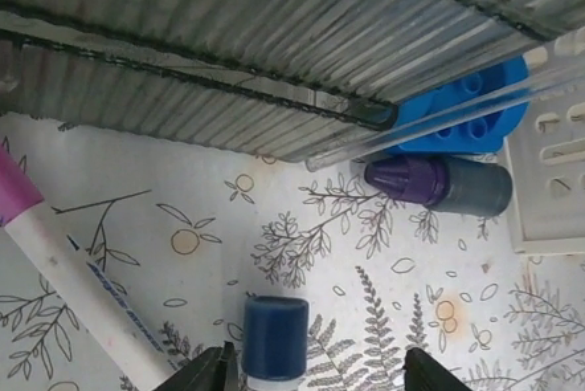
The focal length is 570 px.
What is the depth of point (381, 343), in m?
0.21
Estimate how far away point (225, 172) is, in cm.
18.2
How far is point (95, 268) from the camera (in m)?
0.16
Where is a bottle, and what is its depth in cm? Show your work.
Pixel: (449, 183)
Edges: (434, 209), (441, 156)
Size in the image = sqrt((441 - 434)^2 + (209 - 156)^2) = 53 px
Actual size ≈ 1.9 cm
Distance = focal length * actual size / size in the image = 570 * 1.9 / 53 = 20.4 cm
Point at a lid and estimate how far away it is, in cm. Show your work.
Pixel: (274, 361)
Edges: (274, 379), (276, 297)
Size in the image = sqrt((276 - 274)^2 + (379 - 297)^2) = 82 px
Actual size ≈ 2.5 cm
Distance = focal length * actual size / size in the image = 570 * 2.5 / 82 = 17.4 cm
